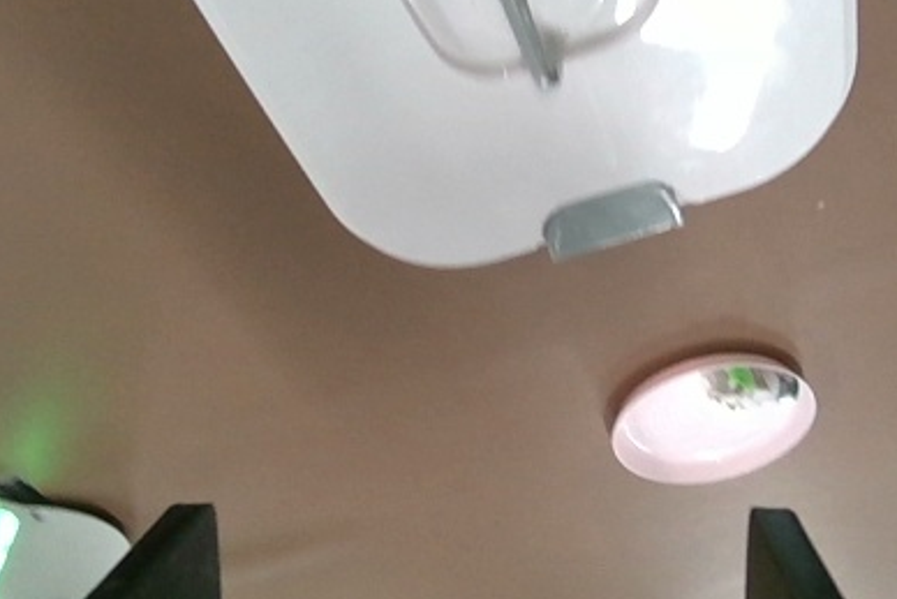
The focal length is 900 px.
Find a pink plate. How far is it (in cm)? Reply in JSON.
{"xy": [713, 417], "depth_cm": 77.3}
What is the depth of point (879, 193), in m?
0.63
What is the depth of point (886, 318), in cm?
73.2
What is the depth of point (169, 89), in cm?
51.1
